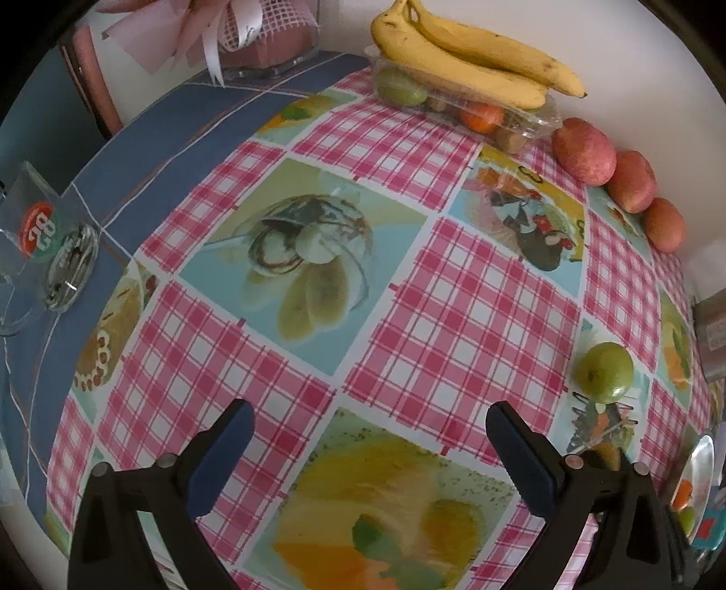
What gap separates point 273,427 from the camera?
0.404 ft

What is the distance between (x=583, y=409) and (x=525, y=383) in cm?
5.7

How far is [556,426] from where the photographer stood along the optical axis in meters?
0.133

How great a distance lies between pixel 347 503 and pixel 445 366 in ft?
0.284

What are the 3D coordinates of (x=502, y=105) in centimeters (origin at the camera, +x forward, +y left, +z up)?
(16.0, -11.1, 17.7)

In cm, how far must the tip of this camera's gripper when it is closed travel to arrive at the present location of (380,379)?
0.9

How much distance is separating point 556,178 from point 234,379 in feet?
1.033

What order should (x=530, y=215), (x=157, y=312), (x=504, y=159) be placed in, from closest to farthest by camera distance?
(x=157, y=312) < (x=530, y=215) < (x=504, y=159)

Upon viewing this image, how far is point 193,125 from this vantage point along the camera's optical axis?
0.632 feet

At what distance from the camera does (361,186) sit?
17.0 centimetres

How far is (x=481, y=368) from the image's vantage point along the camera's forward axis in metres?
0.141

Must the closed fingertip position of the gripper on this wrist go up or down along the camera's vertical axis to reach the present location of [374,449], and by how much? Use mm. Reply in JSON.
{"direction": "down", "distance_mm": 28}

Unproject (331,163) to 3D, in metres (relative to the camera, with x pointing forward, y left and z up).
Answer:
(0.175, 0.026, 0.111)

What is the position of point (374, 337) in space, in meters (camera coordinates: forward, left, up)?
(0.141, -0.003, -0.009)

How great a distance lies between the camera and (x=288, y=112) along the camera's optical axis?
196 millimetres

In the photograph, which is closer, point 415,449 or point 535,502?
point 535,502

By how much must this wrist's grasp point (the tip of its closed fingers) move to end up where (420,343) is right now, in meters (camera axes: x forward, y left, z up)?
(0.012, -0.028, 0.022)

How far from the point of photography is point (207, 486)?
0.062 m

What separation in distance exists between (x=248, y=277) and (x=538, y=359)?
17.7 cm

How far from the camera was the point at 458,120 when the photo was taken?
8.00 inches

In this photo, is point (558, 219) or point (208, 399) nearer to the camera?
point (208, 399)

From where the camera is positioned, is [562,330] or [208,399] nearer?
[208,399]

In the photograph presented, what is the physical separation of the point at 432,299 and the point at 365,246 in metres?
0.049

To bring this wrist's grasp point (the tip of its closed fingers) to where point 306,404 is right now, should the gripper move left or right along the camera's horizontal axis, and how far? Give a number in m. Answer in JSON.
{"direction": "left", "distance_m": 0.030}

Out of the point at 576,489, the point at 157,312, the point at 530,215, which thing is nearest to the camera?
the point at 576,489

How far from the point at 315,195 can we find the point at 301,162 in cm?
3.7

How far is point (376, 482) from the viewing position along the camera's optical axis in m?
0.119
